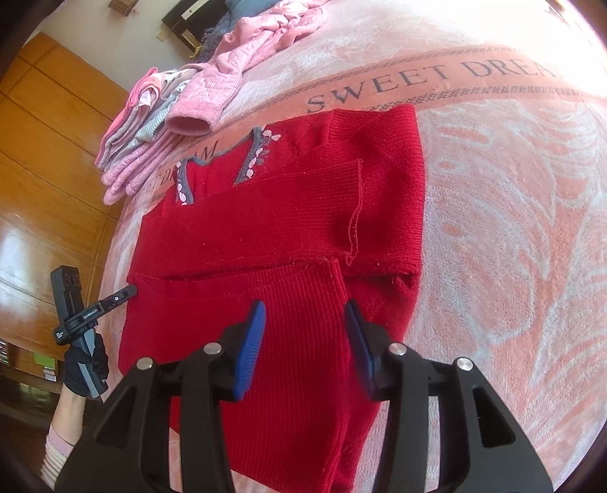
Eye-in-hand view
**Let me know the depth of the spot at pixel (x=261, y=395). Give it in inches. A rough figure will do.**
about 6 in

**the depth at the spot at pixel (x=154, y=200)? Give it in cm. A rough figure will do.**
about 43 cm

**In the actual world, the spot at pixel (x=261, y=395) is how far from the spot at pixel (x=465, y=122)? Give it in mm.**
about 274 mm

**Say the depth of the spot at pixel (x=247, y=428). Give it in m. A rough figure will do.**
about 0.13 m

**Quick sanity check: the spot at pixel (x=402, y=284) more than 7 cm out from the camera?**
yep

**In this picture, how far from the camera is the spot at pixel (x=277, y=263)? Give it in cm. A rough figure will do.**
about 17 cm

